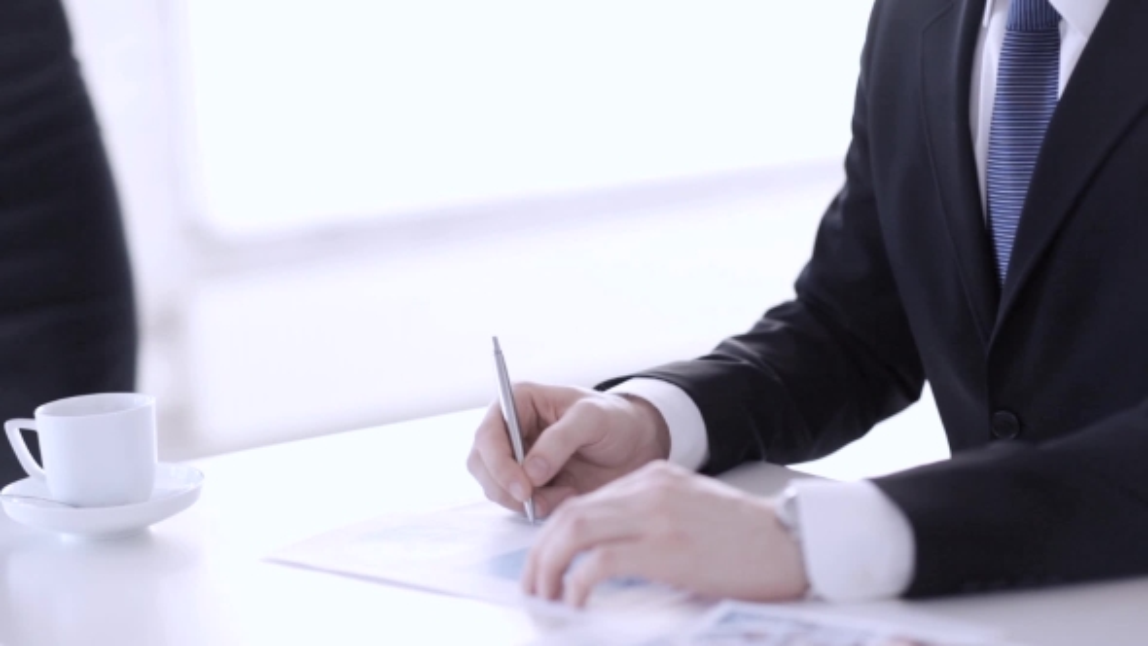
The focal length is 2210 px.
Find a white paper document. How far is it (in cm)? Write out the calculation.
Position in the image: (450, 557)
Endpoints: (275, 553), (680, 592)
Size in pixels = √((680 - 275)² + (592 - 553)²) = 407 px
Real size ≈ 26.8 cm
Depth = focal length × real size / size in pixels = 2210 × 26.8 / 407 = 145.5 cm
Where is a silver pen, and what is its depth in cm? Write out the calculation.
Position in the image: (510, 419)
Endpoints: (495, 337), (532, 524)
Size in pixels = √((532 - 495)² + (524 - 337)²) = 191 px
Real size ≈ 13.2 cm
Depth = focal length × real size / size in pixels = 2210 × 13.2 / 191 = 152.7 cm
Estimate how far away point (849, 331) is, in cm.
178.9
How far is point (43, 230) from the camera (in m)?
1.95
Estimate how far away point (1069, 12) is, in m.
1.58
